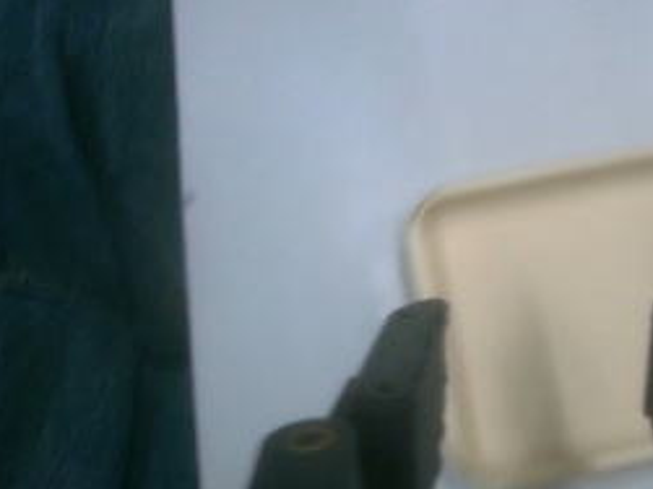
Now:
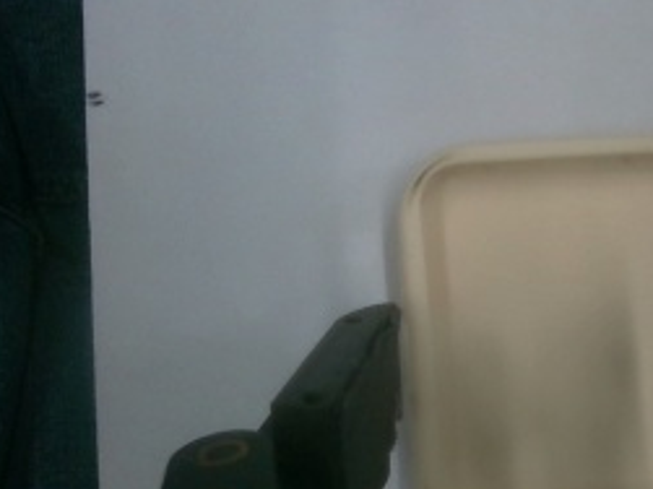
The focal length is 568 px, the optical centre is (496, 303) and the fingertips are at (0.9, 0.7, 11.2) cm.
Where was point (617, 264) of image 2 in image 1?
[582, 264]
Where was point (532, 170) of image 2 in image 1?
[504, 197]
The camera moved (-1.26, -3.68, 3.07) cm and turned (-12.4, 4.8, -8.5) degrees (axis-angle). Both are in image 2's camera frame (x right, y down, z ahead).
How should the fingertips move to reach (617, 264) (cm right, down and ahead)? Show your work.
Same point in image 1: (582, 264)
Lens distortion: small
Corrected for the turn = (582, 264) rotated by (12.4, -4.8, 8.5) degrees = (550, 148)
Parallax in y = 148 - 264 = -116 px
Pixels from centre = 148 - 303 = -155 px
Depth = (focal length * move down - pixels from centre * move ahead) / parallax = (568 * (-3.68) - (-155) * 3.07) / (-116) = (-2090.24 - (-475.85)) / (-116) = -1614.39 / (-116) = 13.9 cm
Right of the camera = (x - centre x) * depth / focal length = (617 - 496) * 13.9 / 568 = 3.0 cm
Down from the camera = (y - centre y) * depth / focal length = (264 - 303) * 13.9 / 568 = -1.0 cm
From the fingertips = (right, down, depth) - fingertips = (3.0, -1.0, 13.9) - (0.9, 0.7, 11.2) = (2.1, -1.7, 2.7) cm
Between the fingers? no
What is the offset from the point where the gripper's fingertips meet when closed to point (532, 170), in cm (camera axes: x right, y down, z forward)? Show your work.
Same point in image 1: (504, 197)
Lens distortion: small
Corrected for the turn = (504, 197) rotated by (12.4, -4.8, 8.5) degrees = (482, 61)
Parallax in y = 61 - 170 = -109 px
Pixels from centre = 61 - 303 = -242 px
Depth = (focal length * move down - pixels from centre * move ahead) / parallax = (568 * (-3.68) - (-242) * 3.07) / (-109) = (-2090.24 - (-742.94)) / (-109) = -1347.3 / (-109) = 12.4 cm
Right of the camera = (x - centre x) * depth / focal length = (532 - 496) * 12.4 / 568 = 0.8 cm
Down from the camera = (y - centre y) * depth / focal length = (170 - 303) * 12.4 / 568 = -2.9 cm
From the fingertips = (right, down, depth) - fingertips = (0.8, -2.9, 12.4) - (0.9, 0.7, 11.2) = (-0.1, -3.6, 1.2) cm
Between the fingers? no
